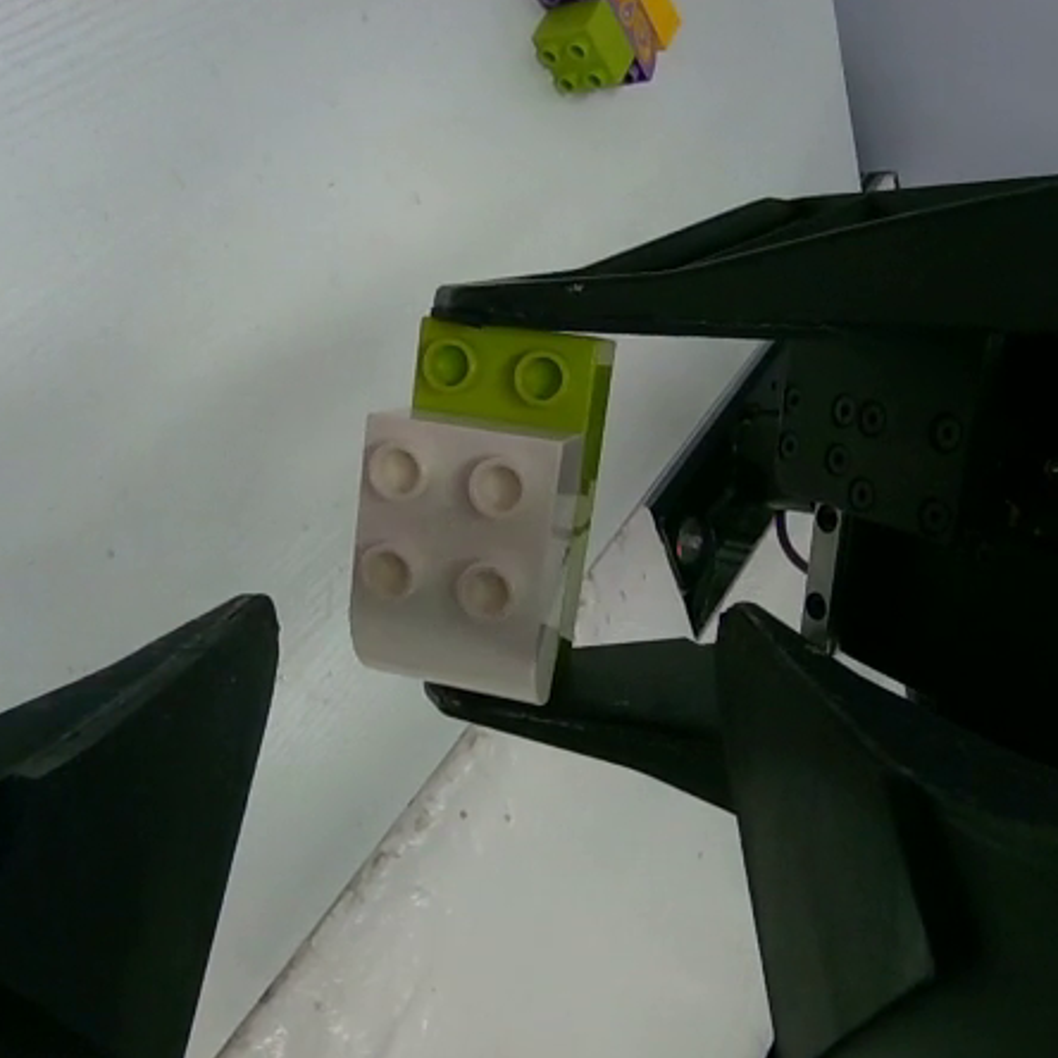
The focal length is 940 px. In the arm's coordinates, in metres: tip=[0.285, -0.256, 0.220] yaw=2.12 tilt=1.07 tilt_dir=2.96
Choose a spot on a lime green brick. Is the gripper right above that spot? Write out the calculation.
Lime green brick: at (584, 46)
Where the gripper would land: (489, 618)
Error right in the picture ≈ 0.237 m
Error up in the picture ≈ 0.171 m
Picture right, in the arm's axes = (cos(yaw), sin(yaw)) = (cos(2.12), sin(2.12)) = (-0.522, 0.853)
Picture up, in the arm's axes = (-sin(yaw), cos(yaw)) = (-0.853, -0.522)
Move = error right × picture right + error up × picture up = 0.237 × (-0.522, 0.853) + 0.171 × (-0.853, -0.522) = (-0.270, 0.113) m
Goal = tip + move = (0.285, -0.256) + (-0.270, 0.113) = (0.015, -0.143) m
Distance to move = √((-0.270)² + 0.113²) = 0.293 m
Lined up (within 0.02 m)? 0.293 ≥ 0.02, so no
